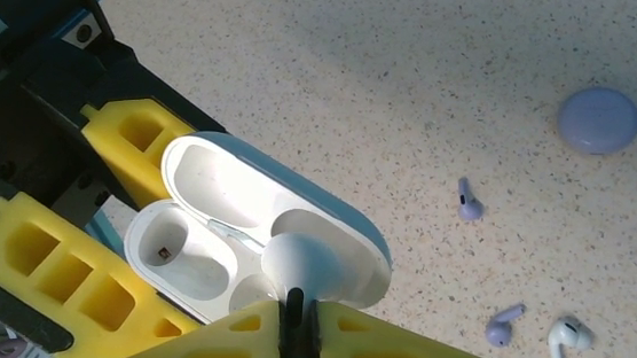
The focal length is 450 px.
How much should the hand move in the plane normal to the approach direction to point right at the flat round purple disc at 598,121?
right 21.1 cm / down 4.1 cm
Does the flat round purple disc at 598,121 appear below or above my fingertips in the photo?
above
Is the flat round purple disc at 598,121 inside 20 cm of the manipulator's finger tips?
no
